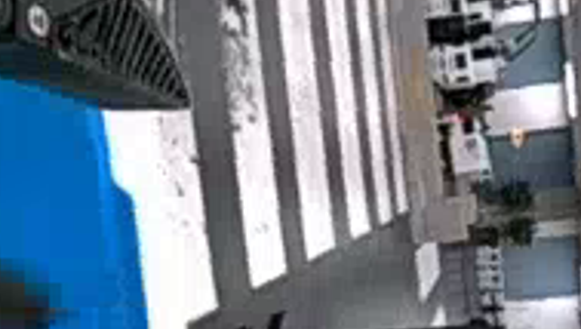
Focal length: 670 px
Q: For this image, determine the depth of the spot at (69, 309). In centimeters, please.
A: It's roughly 34.6 centimeters from the lens.
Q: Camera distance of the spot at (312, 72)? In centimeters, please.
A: Close to 363.8 centimeters.
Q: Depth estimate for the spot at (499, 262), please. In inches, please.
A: Maybe 407.8 inches.
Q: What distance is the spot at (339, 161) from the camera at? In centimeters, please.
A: Approximately 393.8 centimeters.
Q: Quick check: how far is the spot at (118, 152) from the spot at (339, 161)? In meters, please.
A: About 3.494 meters apart.
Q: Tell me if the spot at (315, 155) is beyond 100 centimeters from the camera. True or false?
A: True
